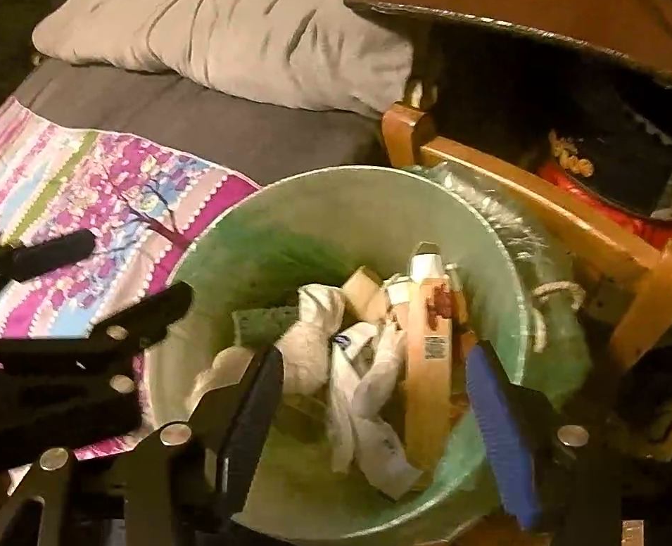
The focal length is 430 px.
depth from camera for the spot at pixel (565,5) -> The spot at pixel (565,5) sits about 0.247 m away.
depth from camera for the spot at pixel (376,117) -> The spot at pixel (376,117) sits about 0.411 m away.
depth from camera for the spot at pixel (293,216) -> The spot at pixel (293,216) sits about 0.326 m away.
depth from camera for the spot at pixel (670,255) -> The spot at pixel (670,255) sits about 0.189 m away.
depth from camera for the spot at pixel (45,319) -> The spot at pixel (45,319) sits about 0.424 m away.
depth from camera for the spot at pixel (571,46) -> The spot at pixel (571,46) sits about 0.231 m away.
